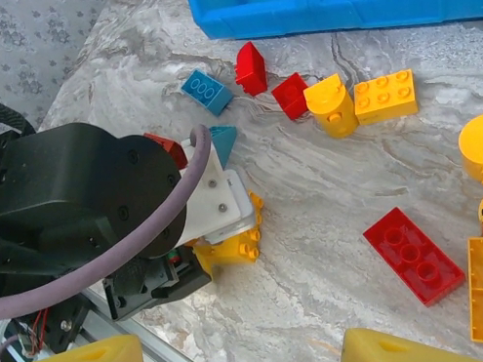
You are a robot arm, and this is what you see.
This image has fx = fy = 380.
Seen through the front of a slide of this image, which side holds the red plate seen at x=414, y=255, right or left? Right.
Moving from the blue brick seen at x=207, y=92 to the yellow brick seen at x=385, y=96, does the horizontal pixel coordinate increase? Yes.
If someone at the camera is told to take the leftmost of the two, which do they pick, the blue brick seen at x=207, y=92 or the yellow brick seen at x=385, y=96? The blue brick.
